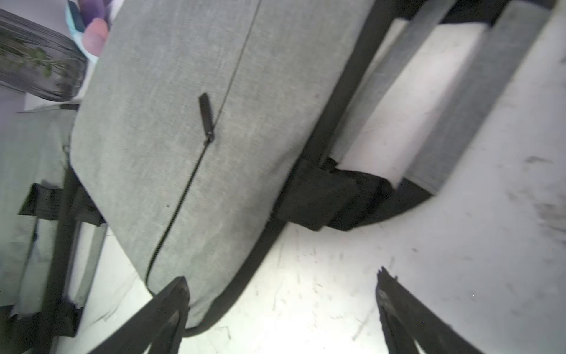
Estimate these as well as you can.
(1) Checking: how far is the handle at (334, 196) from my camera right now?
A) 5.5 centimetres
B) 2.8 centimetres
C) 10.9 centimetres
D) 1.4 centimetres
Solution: C
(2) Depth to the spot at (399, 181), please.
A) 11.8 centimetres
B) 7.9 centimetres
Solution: A
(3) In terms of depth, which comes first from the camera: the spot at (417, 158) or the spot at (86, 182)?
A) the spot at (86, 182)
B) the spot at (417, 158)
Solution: B
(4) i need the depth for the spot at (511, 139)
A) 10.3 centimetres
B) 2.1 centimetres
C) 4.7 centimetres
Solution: A
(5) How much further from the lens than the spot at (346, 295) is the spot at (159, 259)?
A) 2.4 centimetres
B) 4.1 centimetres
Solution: A
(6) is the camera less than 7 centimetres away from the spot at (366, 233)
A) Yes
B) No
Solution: B
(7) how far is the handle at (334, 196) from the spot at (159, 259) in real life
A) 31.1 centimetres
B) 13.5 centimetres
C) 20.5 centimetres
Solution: B
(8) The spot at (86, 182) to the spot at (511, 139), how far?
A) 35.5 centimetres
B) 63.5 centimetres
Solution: A
